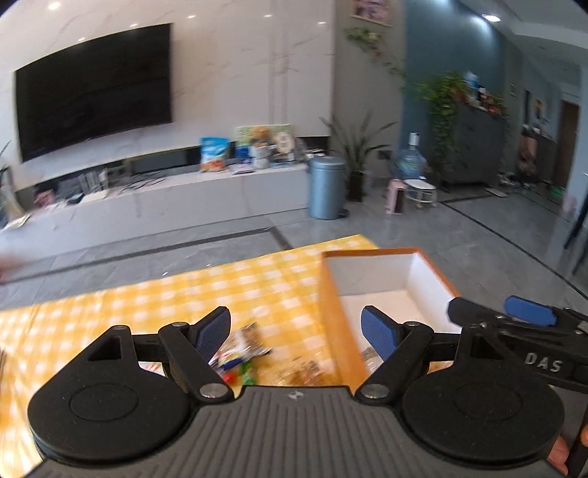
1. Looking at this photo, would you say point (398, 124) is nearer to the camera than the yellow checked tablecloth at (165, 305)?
nope
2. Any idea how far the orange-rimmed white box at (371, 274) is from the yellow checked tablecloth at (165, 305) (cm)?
Approximately 42.7 centimetres.
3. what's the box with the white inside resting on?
the yellow checked tablecloth
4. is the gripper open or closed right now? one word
open
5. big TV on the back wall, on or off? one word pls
off
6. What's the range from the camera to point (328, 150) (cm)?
Depth: 211.2 centimetres.
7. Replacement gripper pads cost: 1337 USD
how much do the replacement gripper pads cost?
The replacement gripper pads cost 1337 USD.
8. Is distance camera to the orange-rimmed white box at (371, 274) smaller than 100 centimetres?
yep
